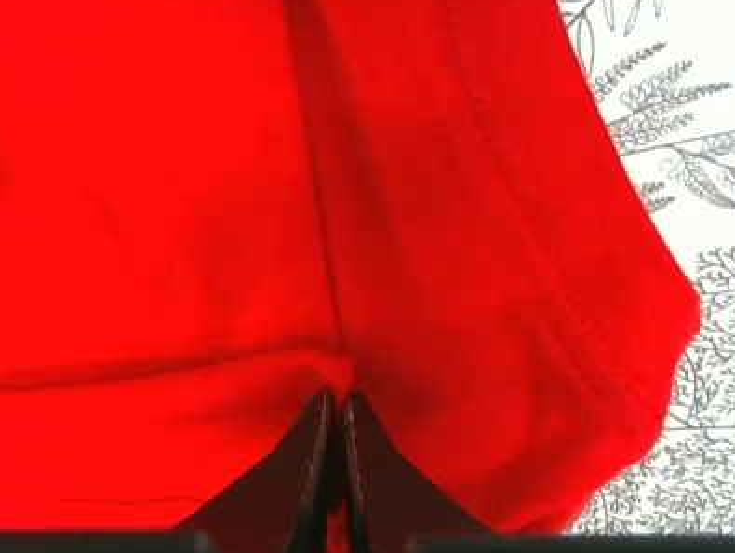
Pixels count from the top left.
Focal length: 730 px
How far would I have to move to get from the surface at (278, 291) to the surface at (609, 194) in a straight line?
0.067 m.

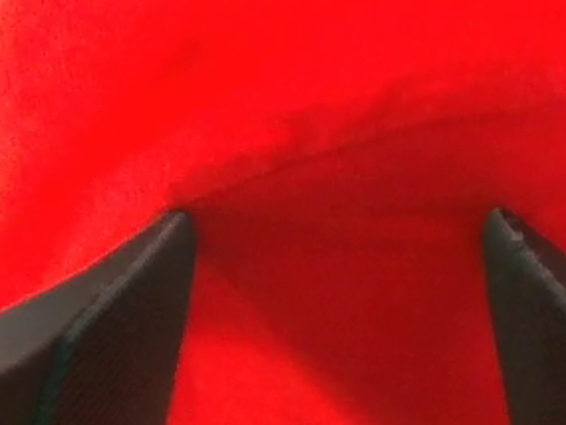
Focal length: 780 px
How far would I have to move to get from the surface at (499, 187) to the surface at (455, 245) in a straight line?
0.015 m.

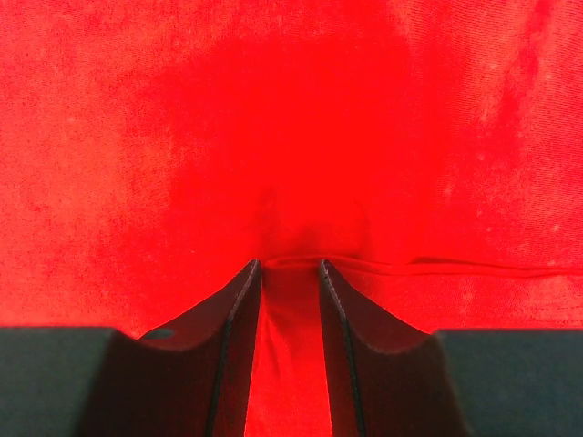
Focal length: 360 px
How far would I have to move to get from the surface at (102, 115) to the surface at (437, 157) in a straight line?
0.133 m.

